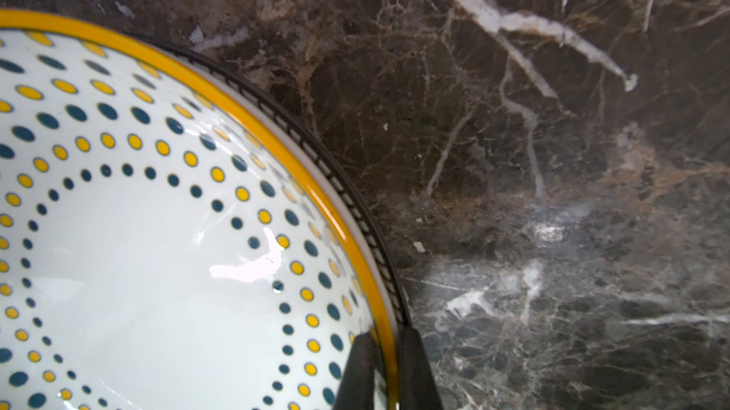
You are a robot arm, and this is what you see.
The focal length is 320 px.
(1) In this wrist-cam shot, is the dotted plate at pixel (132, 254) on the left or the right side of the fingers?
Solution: Left
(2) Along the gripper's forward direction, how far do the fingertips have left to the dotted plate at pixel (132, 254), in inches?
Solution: 1.5 in
